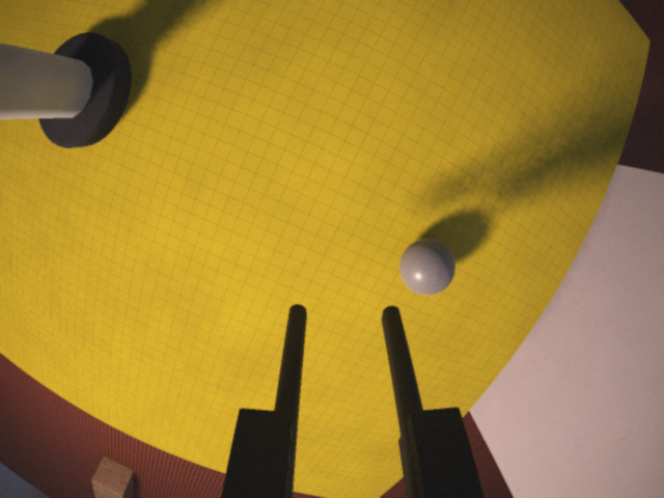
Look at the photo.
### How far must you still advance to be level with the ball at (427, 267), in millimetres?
39 millimetres

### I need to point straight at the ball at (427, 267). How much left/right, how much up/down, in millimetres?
right: 55 millimetres; up: 4 millimetres

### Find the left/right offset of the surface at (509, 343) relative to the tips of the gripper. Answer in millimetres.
right: 168 millimetres

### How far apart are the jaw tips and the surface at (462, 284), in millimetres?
128 millimetres

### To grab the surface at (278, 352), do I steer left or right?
left

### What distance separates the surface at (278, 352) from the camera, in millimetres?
258 millimetres

